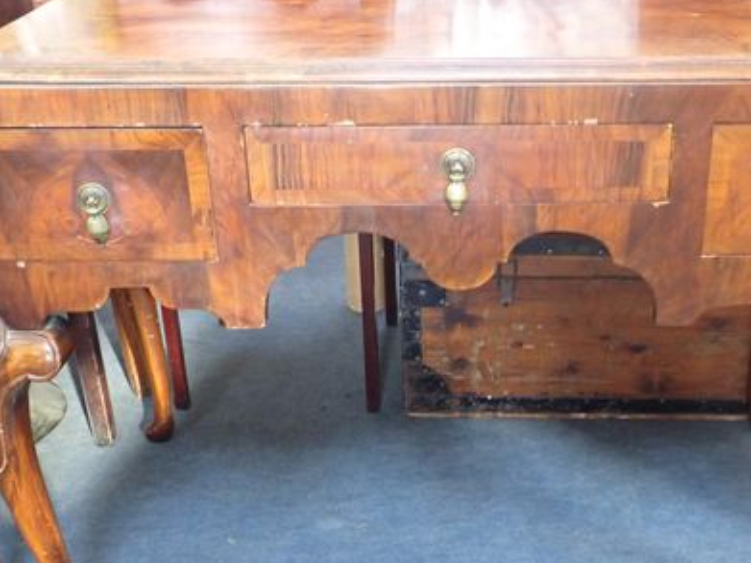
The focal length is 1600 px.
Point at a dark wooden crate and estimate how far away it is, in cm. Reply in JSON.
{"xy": [586, 344], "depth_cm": 228.4}
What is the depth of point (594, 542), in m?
2.062
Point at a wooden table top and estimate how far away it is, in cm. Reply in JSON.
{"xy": [465, 31], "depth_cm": 165.7}
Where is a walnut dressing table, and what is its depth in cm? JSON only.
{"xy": [456, 170], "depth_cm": 154.7}
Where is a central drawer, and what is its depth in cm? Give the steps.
Pixel: (425, 177)
Edge pixels: (248, 166), (671, 158)
Span in pixels = sqrt((671 - 248)^2 + (166 - 158)^2) = 423 px
Real span ≈ 41.2 cm
Depth = focal length * real span / span in pixels = 1600 * 41.2 / 423 = 155.8 cm
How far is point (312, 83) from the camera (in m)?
1.522
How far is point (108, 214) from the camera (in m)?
1.576
